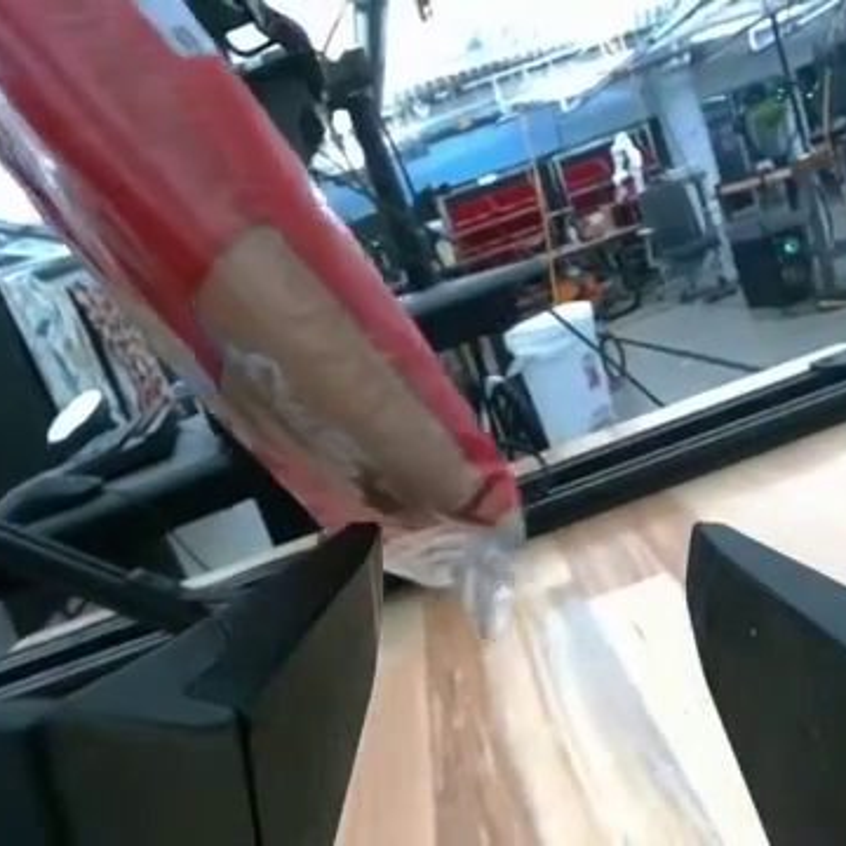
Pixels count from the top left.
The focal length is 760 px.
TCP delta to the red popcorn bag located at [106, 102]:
left 5.3 cm / up 6.0 cm / forward 0.1 cm
